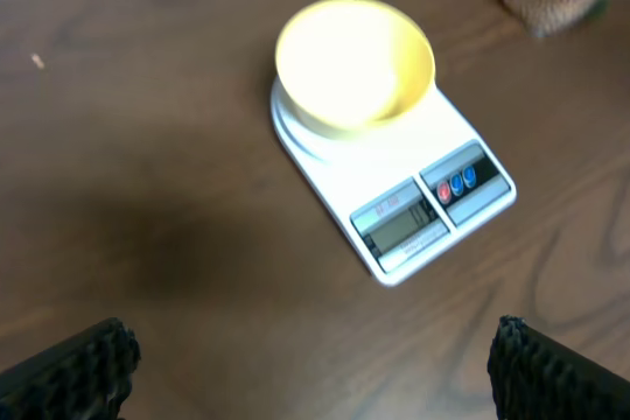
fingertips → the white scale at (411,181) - 24.1 centimeters
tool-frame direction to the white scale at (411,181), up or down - down
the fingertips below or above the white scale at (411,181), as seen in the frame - below
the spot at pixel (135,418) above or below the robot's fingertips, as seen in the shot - below
